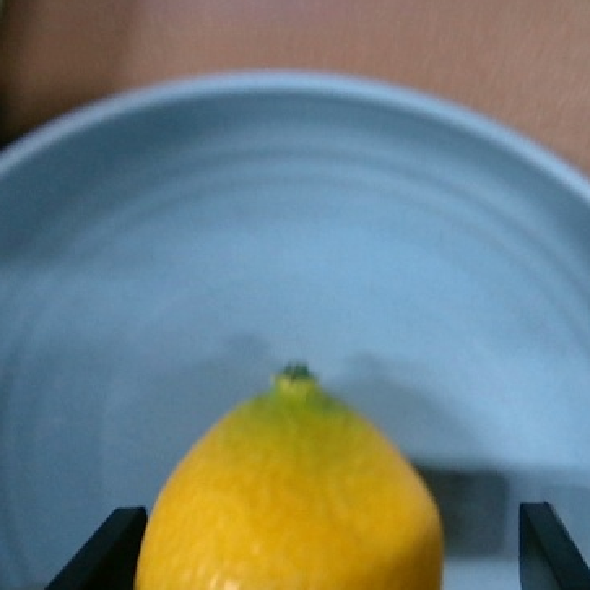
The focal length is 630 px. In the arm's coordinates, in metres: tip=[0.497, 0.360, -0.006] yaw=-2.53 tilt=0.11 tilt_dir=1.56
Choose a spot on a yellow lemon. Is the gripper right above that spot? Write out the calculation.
Yellow lemon: pixel (295, 543)
Going straight down, the gripper lands at: (336, 512)
Offset right in the picture ≈ 0.000 m
Offset up in the picture ≈ 0.028 m (as if seen from straight overhead; perspective puts the point's pixel below the landing spot)
Picture right, in the arm's axes = (cos(yaw), sin(yaw)) = (cos(-2.53), sin(-2.53)) = (-0.819, -0.574)
Picture up, in the arm's axes = (-sin(yaw), cos(yaw)) = (0.574, -0.819)
Move = offset right × picture right + offset up × picture up = 0.000 × (-0.819, -0.574) + 0.028 × (0.574, -0.819) = (0.016, -0.023) m
Goal = tip + move = (0.497, 0.360) + (0.016, -0.023) = (0.513, 0.337) m
Distance to move = √(0.016² + (-0.023)²) = 0.028 m
Lined up (within 0.02 m)? 0.028 ≥ 0.02, so no
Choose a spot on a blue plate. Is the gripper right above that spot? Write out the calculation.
Blue plate: pixel (504, 265)
Going straight down, the gripper lands at: (336, 512)
Offset right in the picture ≈ 0.040 m
Offset up in the picture ≈ 0.068 m
Picture right, in the arm's axes = (cos(yaw), sin(yaw)) = (cos(-2.53), sin(-2.53)) = (-0.819, -0.574)
Picture up, in the arm's axes = (-sin(yaw), cos(yaw)) = (0.574, -0.819)
Move = offset right × picture right + offset up × picture up = 0.040 × (-0.819, -0.574) + 0.068 × (0.574, -0.819) = (0.006, -0.079) m
Goal = tip + move = (0.497, 0.360) + (0.006, -0.079) = (0.503, 0.281) m
Distance to move = √(0.006² + (-0.079)²) = 0.079 m
Lined up (within 0.02 m)? 0.079 ≥ 0.02, so no
